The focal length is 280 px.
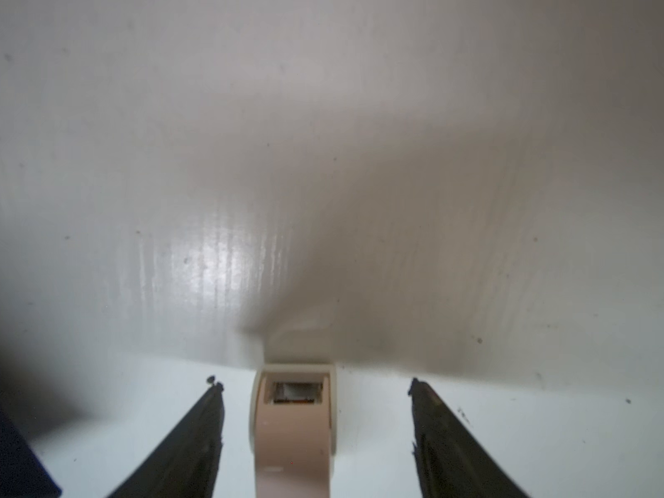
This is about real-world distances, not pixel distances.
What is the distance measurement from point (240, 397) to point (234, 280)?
52mm

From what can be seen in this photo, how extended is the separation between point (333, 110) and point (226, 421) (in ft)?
0.410

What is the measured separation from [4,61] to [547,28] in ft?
0.484

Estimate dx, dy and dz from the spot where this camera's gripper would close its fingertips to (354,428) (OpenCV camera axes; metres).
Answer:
(0.016, 0.025, 0.031)

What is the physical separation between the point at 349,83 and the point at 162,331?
10.4 centimetres

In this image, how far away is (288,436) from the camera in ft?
0.267

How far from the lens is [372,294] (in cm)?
10.5

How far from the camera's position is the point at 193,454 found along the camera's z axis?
0.074 m

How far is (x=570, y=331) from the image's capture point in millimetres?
115

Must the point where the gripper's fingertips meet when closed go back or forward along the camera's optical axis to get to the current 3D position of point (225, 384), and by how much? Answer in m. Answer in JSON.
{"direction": "forward", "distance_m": 0.018}

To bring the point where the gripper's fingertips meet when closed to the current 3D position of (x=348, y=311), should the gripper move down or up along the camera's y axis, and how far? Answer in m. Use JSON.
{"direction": "up", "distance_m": 0.027}

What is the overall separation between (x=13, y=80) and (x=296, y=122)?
7.9cm

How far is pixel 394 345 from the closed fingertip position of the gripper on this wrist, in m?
0.038

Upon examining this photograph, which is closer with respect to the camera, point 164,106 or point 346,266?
point 164,106

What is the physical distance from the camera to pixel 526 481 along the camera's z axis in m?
0.143

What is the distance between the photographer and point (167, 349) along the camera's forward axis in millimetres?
106

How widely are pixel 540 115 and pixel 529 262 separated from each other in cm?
4.5

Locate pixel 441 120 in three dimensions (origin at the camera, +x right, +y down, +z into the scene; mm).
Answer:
(32, -35, 84)

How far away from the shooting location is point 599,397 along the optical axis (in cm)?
12.6

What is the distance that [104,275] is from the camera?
0.302ft

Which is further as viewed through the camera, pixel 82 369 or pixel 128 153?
pixel 82 369

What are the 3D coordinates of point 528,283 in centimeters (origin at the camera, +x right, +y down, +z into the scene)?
(7.1, 1.2, 10.7)

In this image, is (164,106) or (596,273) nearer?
(164,106)

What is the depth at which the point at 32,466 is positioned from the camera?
0.353 ft

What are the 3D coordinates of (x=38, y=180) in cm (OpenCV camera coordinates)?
(-9.1, -2.0, 7.9)
